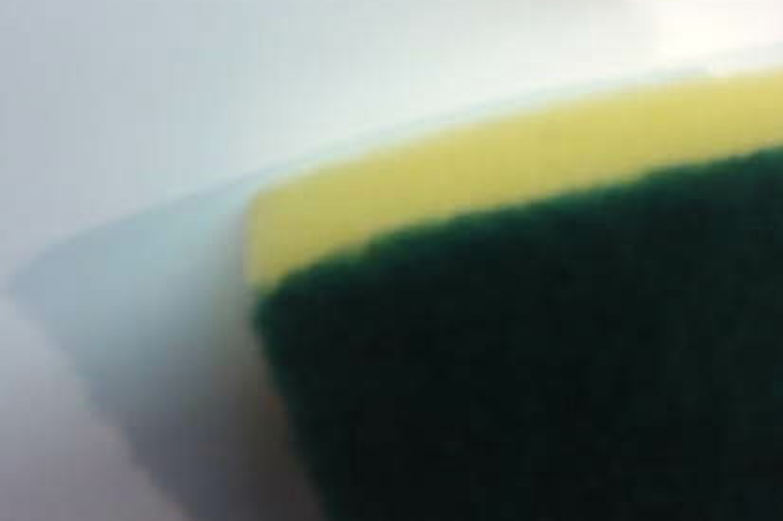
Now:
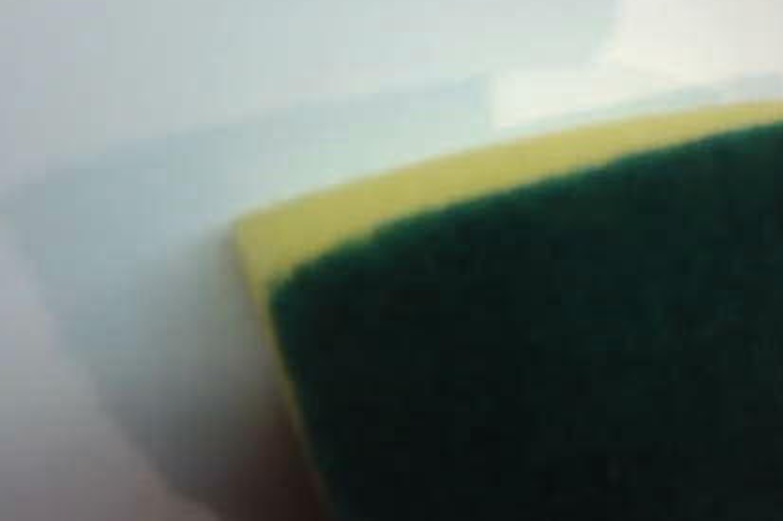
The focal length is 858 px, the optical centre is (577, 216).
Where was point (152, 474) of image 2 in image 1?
moved
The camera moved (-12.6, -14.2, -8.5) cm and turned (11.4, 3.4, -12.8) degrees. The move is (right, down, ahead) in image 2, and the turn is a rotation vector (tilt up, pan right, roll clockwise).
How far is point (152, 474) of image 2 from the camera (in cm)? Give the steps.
Match in image 1: it moved, so can't triangulate
Depth by eye ≈ 9.2 cm
